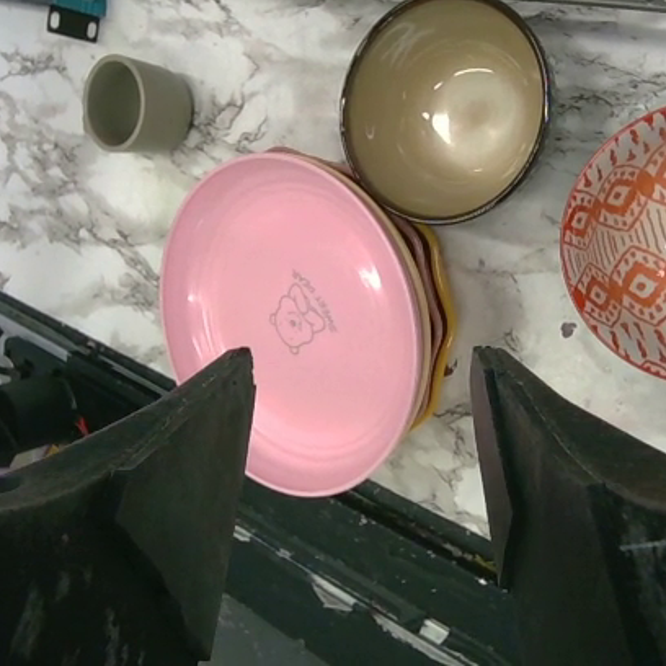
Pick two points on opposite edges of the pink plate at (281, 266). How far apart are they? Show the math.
Physical span: about 19.4 cm
Edge pixels: (196, 187), (389, 452)
Apparent span = sqrt((389 - 196)^2 + (452 - 187)^2) = 328 px
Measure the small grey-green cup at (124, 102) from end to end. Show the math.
Physical span: about 7.6 cm
Edge pixels: (84, 102), (191, 102)
Apparent span = 191 - 84 = 107 px
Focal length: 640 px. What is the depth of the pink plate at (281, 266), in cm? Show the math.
Distance from the camera = focal length * physical span / apparent span = 640 * 19.4 / 328 = 37.9 cm
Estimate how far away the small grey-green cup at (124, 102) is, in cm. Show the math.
Distance from the camera = focal length * physical span / apparent span = 640 * 7.6 / 107 = 45.5 cm
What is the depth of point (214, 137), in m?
0.467
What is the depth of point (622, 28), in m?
0.319
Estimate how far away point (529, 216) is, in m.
0.354
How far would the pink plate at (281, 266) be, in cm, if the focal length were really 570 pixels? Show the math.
Distance from the camera = focal length * physical span / apparent span = 570 * 19.4 / 328 = 33.7 cm
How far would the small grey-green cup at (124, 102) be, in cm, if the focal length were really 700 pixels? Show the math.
Distance from the camera = focal length * physical span / apparent span = 700 * 7.6 / 107 = 49.7 cm
